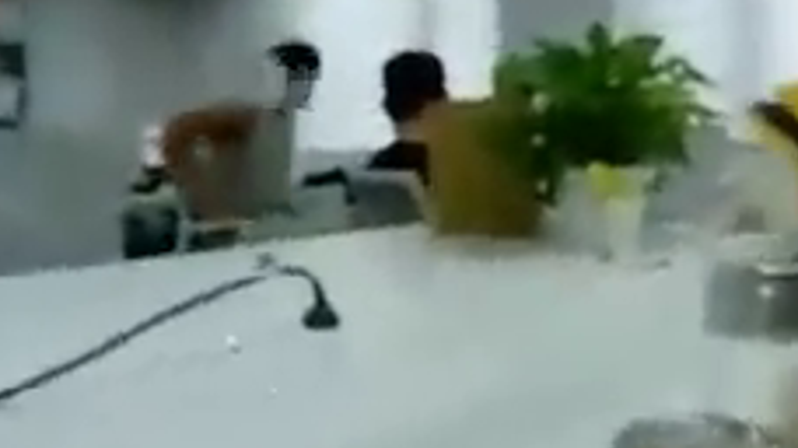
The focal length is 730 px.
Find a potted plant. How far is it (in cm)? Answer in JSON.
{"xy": [603, 106], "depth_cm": 114.3}
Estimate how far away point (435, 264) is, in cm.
102.8
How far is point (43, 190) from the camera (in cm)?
140.2
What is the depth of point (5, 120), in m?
4.20
